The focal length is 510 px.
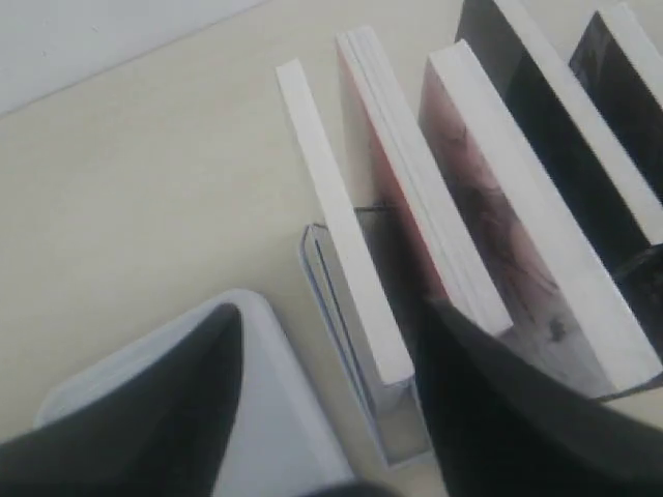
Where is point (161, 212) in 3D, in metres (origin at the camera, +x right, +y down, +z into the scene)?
(-0.151, -0.011, 0.459)

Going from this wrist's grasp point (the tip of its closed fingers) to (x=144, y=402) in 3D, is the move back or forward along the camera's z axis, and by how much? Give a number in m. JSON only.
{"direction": "back", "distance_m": 0.047}

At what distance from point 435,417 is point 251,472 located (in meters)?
0.294

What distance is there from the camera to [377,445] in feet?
1.142

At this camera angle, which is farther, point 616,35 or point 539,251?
point 616,35

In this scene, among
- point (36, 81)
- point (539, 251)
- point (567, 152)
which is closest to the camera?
point (539, 251)

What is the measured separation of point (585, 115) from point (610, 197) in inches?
1.35

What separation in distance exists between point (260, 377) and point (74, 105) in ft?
1.155

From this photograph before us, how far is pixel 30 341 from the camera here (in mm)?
428

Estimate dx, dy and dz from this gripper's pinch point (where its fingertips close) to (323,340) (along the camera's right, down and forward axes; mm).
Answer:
(-6, 56, 269)

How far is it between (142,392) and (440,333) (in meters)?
0.056

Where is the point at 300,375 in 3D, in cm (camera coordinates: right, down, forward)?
(-2.1, 11.1, 37.8)

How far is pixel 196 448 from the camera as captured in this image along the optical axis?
8.3 cm

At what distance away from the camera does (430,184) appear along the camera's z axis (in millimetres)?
195

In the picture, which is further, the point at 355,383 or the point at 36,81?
the point at 36,81

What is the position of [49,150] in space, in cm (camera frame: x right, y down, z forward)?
(-27.8, -7.4, 51.1)

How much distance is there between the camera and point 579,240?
0.581ft

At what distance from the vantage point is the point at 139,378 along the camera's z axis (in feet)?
0.265

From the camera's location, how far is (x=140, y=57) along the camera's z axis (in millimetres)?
545

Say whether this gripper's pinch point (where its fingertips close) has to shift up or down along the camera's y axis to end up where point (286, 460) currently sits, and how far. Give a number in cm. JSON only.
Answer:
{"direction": "down", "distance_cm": 13.1}

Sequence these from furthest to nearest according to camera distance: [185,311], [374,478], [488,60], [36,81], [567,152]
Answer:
[36,81] → [185,311] → [374,478] → [488,60] → [567,152]

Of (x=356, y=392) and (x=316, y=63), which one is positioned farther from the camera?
(x=316, y=63)

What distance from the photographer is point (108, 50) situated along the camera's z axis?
20.78 inches

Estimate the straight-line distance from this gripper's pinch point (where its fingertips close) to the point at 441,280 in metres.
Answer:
0.072

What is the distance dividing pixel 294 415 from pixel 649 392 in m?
0.238

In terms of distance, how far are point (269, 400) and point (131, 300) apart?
0.148 metres

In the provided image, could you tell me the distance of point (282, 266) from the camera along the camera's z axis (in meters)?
0.418
